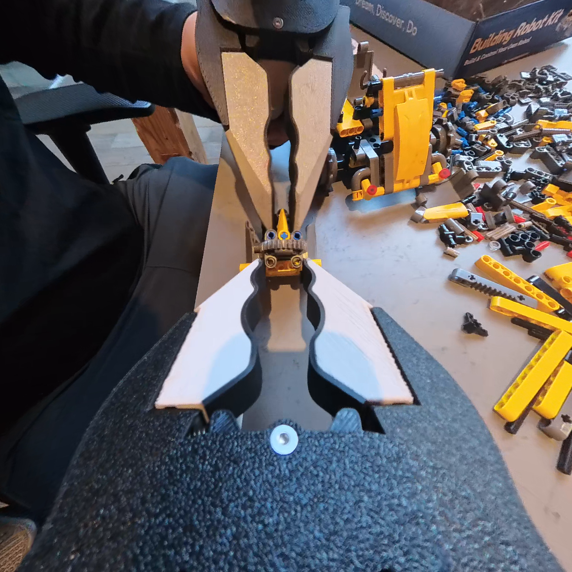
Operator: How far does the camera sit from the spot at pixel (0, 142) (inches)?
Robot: 7.9 in, roughly.
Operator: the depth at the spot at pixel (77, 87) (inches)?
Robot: It's 14.8 in away.
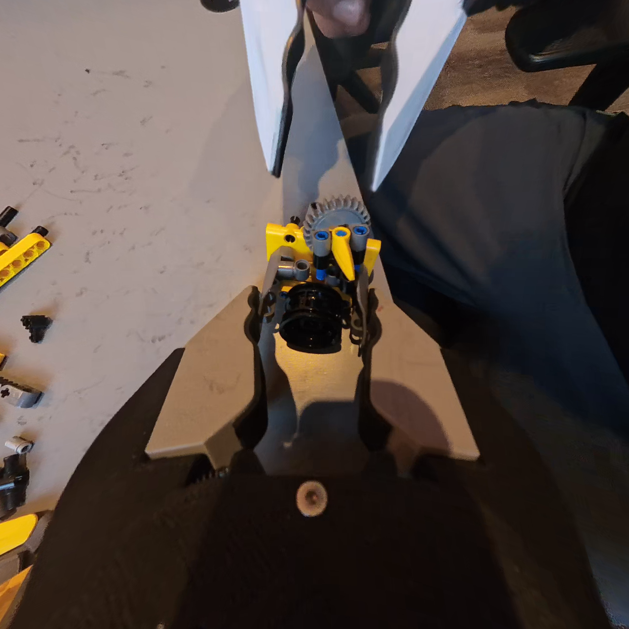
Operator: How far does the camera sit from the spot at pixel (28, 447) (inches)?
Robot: 5.3 in, roughly.
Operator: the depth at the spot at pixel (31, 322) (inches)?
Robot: It's 5.7 in away.
